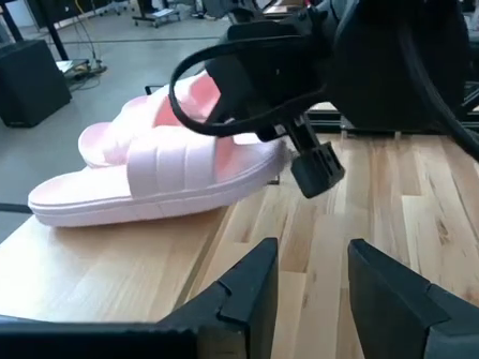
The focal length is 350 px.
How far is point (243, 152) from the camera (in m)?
0.365
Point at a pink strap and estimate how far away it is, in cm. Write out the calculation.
Location: (173, 153)
Endpoints: (127, 164), (224, 152)
Size in the image = √((224 − 127)² + (164 − 152)²) = 98 px
Physical size ≈ 10.8 cm
Depth = focal length × physical size / size in the image = 350 × 10.8 / 98 = 38.6 cm
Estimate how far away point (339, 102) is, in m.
0.187
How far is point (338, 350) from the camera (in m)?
0.371
